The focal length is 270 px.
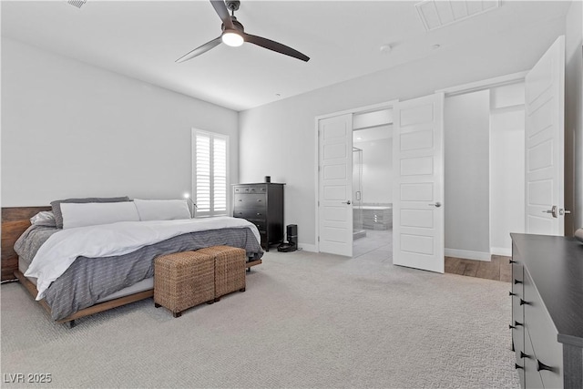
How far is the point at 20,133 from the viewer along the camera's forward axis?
135 inches

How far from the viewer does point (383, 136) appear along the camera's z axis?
8.77 metres

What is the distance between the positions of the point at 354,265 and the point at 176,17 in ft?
12.7

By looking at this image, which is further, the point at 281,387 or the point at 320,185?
the point at 320,185

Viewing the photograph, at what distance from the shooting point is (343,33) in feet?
10.7

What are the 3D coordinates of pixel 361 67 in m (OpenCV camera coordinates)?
(1.07, -1.94, 4.20)

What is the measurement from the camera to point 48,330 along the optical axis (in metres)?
2.17

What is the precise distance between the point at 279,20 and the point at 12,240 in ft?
13.5

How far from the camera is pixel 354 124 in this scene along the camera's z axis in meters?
6.28

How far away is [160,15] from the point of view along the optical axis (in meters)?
2.93

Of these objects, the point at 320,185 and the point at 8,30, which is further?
the point at 320,185

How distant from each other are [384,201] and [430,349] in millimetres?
7486

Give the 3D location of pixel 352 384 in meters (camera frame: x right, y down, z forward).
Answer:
(0.35, 1.09, 1.57)

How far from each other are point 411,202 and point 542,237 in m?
2.19

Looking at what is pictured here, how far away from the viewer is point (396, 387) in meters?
1.54

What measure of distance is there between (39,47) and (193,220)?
303cm

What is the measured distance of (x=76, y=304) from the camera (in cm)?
218

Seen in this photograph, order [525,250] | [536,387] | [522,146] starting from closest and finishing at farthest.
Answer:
1. [536,387]
2. [525,250]
3. [522,146]

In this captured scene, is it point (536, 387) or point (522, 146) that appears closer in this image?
point (536, 387)

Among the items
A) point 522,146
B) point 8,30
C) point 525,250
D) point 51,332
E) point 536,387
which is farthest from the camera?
point 522,146

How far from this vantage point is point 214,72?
4.29m

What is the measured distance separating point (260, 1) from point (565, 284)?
308 cm

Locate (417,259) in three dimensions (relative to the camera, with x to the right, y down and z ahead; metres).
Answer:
(1.79, 0.92, 3.88)
